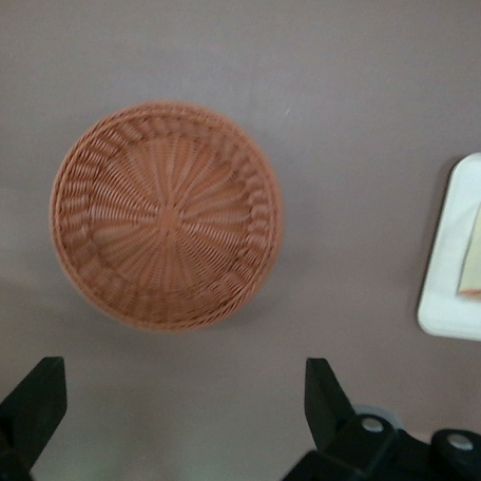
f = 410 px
How broad is the round reddish-brown wicker basket? -> ~289 mm
